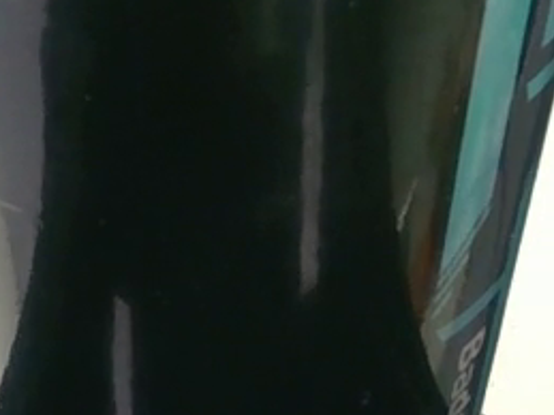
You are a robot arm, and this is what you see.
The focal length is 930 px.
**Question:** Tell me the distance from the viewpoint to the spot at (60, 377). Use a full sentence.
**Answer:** The spot at (60, 377) sits 3.7 inches from the camera.

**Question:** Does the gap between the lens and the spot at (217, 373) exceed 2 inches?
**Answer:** Yes.

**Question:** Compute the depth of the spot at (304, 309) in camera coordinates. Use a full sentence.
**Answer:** The spot at (304, 309) lies at roughly 3.5 inches from the camera.

